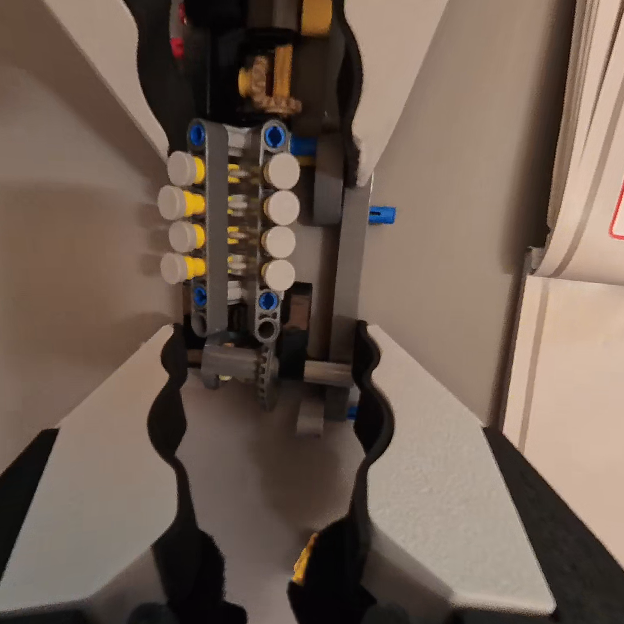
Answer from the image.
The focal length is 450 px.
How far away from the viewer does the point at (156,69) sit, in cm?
approximately 10.9 cm
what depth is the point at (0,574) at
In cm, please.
approximately 5.7 cm
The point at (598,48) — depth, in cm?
approximately 12.9 cm
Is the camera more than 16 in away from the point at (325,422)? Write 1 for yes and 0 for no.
0
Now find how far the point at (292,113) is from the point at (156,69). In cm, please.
approximately 4.1 cm
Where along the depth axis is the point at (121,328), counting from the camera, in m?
approximately 0.160 m
